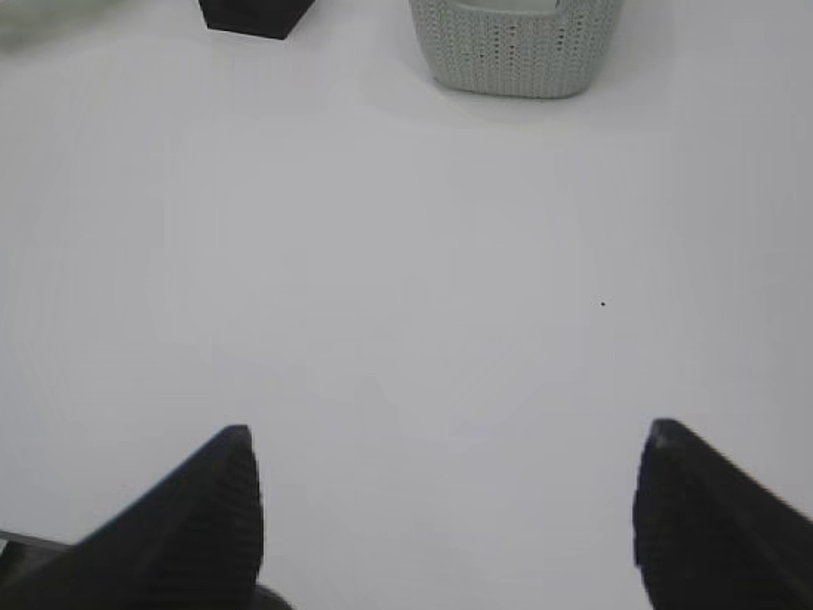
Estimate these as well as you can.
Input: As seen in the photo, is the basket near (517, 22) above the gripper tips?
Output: yes
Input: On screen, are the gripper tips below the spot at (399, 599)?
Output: no
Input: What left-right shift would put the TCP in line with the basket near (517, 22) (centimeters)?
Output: right: 5.4 centimeters
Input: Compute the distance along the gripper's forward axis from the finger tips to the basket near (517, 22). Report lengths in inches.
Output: 15.6 inches
